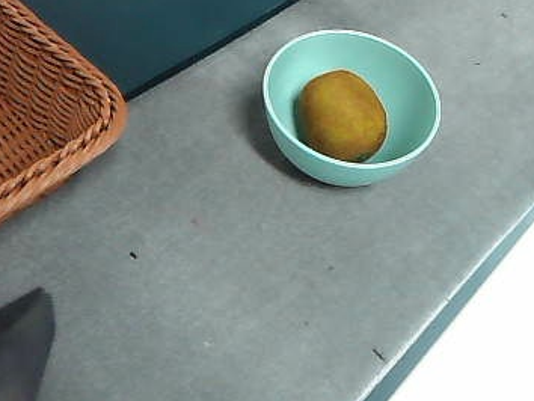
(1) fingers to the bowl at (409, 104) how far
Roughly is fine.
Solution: 0.38 m.
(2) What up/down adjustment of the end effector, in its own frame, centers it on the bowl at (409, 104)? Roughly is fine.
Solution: Down by 0.08 m.
